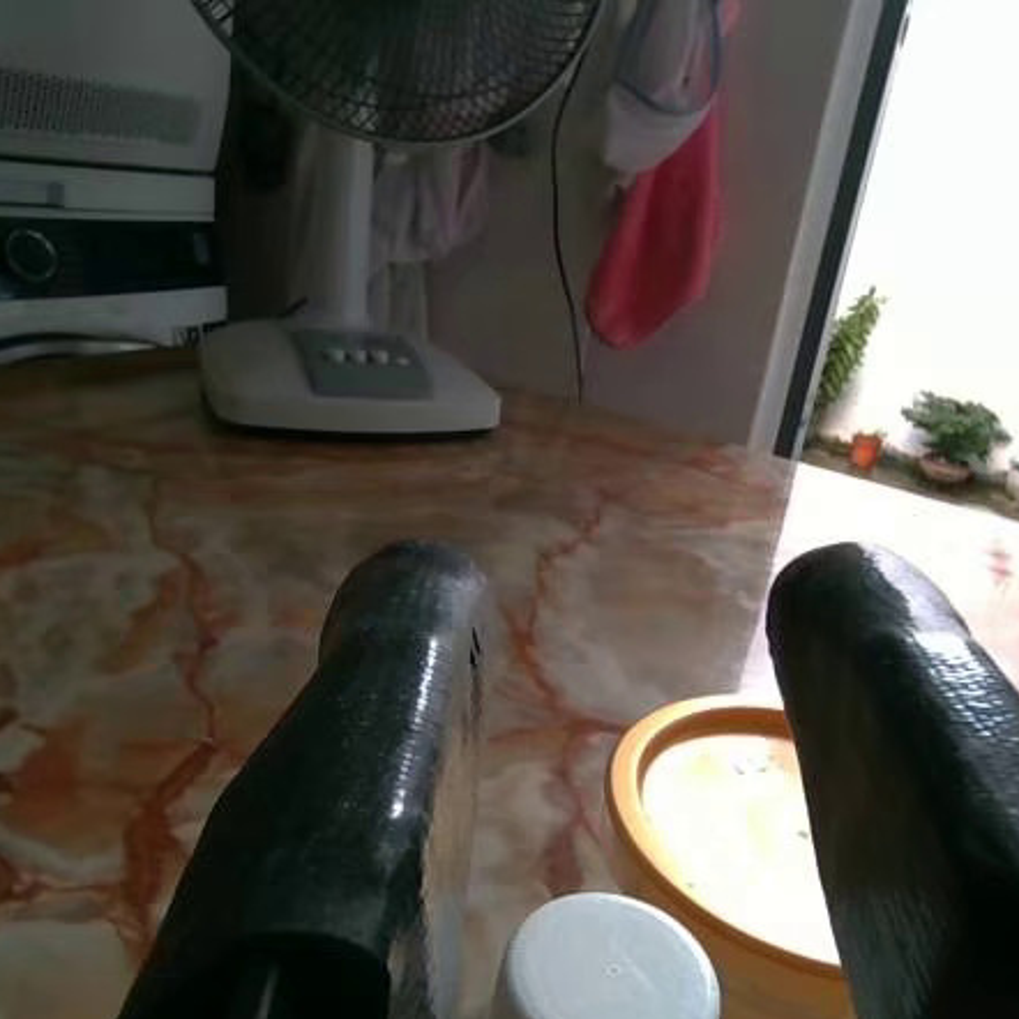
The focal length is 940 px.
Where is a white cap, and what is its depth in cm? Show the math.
Location: (605, 994)
Edges: (492, 999), (718, 999)
Span in the image = 718 - 492 = 226 px
Actual span: about 2.9 cm
Distance from the camera = focal length * actual span / span in the image = 940 * 2.9 / 226 = 12.1 cm
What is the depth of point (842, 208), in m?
1.04
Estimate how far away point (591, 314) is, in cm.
101.4
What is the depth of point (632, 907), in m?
0.13
